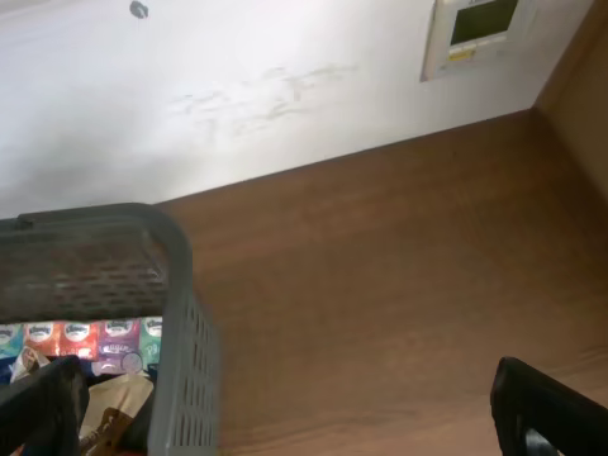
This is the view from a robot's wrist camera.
What is the distance between the camera and the surface at (103, 207) in centimeters?

37.9 cm

Which is farther away in this picture, the surface at (86, 266) or the surface at (269, 327)?

The surface at (269, 327)

Please determine how far apart the surface at (253, 299) and the surface at (86, 266) are. I need it in centimeters.

24.8 cm

Which object, the surface at (77, 238) or the surface at (253, 299), has more distance to the camera?

The surface at (253, 299)

Does the surface at (466, 417) appear closer to the camera than the surface at (228, 284) in this picture?

Yep

Taking depth into account, what's the distance between the surface at (228, 284) and the surface at (269, 327) in centimeters?

9.5 cm

Estimate the true distance between the surface at (103, 207) and the surface at (77, 238). I need it in centimeters.

4.4 cm

